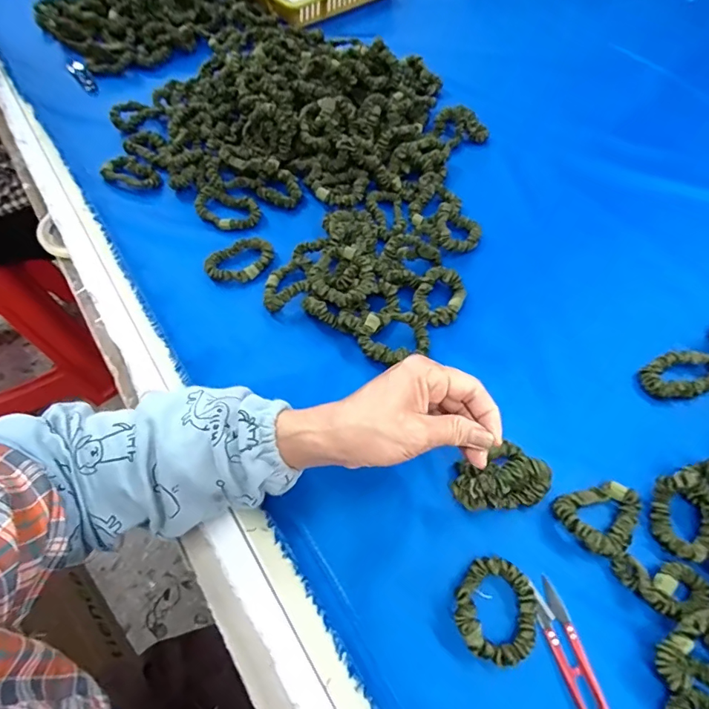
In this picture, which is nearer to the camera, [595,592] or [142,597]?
[595,592]

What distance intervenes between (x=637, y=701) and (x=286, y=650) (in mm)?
249

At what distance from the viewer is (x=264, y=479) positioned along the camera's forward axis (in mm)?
304

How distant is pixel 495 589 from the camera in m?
0.360

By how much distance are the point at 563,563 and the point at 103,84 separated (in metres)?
0.963

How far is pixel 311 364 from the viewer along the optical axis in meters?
0.481

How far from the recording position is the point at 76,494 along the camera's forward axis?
0.307 m

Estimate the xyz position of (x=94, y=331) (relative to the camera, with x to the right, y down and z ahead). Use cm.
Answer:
(-28.6, -2.5, 50.1)

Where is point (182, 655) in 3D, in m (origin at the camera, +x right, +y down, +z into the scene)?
(-0.183, 0.319, 0.472)

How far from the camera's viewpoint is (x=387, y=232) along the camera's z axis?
22.15 inches

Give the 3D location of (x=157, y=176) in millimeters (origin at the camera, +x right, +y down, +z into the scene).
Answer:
(-272, -244, 637)

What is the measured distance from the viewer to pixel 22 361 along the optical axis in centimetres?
142.7

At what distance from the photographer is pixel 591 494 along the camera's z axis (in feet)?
1.275

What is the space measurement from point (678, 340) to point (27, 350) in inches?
64.88

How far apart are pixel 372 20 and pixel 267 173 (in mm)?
535

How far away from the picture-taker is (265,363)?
484mm

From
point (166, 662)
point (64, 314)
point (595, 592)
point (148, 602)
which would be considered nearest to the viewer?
point (595, 592)

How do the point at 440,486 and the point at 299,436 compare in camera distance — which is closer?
the point at 299,436

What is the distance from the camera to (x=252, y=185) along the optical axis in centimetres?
61.1

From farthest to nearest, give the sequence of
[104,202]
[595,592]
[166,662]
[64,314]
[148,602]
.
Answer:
[64,314]
[148,602]
[104,202]
[166,662]
[595,592]

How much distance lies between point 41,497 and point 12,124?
2.338 ft

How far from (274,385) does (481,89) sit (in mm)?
640

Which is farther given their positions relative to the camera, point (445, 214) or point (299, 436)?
point (445, 214)
